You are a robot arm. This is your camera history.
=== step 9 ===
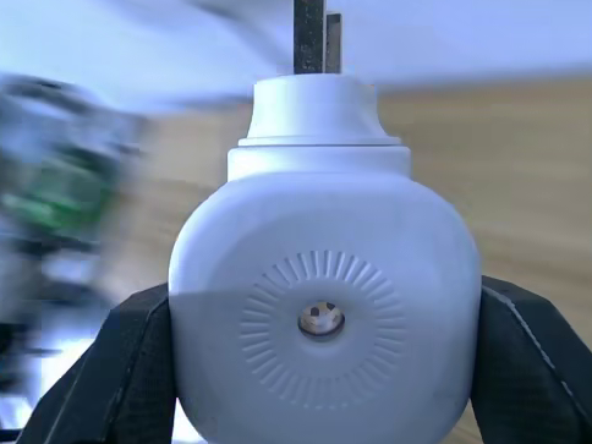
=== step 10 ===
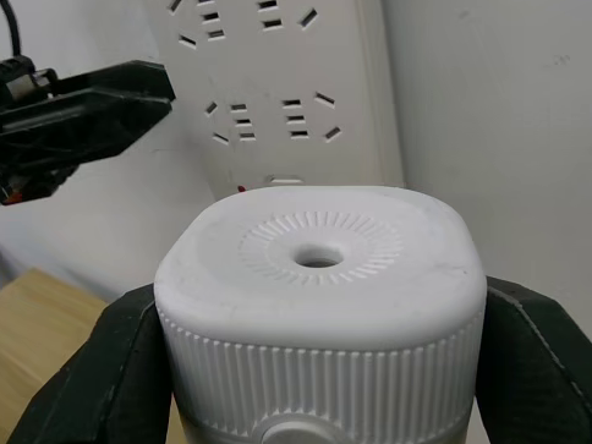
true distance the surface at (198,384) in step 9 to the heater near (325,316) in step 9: 2.7 cm
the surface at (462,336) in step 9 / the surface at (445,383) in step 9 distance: 0.9 cm
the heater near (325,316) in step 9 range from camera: 9.0 cm
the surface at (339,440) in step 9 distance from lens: 8.7 cm
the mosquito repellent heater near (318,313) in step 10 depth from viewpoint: 6.8 cm
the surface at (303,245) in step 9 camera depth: 8.2 cm
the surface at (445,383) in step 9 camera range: 8.5 cm
